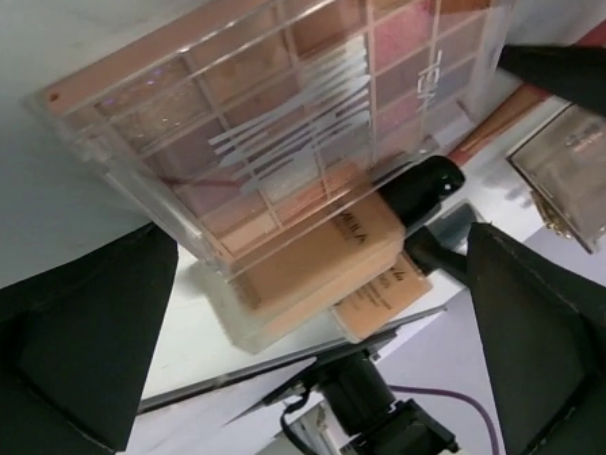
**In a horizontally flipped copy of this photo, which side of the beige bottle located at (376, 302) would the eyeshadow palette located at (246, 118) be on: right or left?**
Right

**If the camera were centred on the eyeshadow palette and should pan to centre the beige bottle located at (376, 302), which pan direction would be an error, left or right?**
Left

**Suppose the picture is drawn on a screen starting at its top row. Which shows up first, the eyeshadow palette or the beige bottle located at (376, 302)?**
The eyeshadow palette

